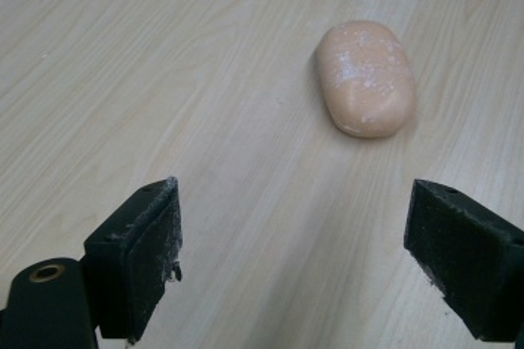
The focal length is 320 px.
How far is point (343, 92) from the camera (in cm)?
19.6
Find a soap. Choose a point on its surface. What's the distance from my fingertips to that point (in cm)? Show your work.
Where the fingertips would meet: at (293, 199), depth: about 11.4 cm
Soap: at (364, 79), depth: about 19.5 cm
Forward = object depth - fingertip depth = 19.5 - 11.4 = 8.1 cm
Right of the fingertips: about 5.0 cm
Down from the fingertips: about -6.7 cm
Total distance = sqrt(forward^2 + right^2 + down^2) = sqrt(8.1^2 + 5.0^2 + (-6.7)^2) = 11.6 cm
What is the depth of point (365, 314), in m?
0.166
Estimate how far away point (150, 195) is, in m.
0.086
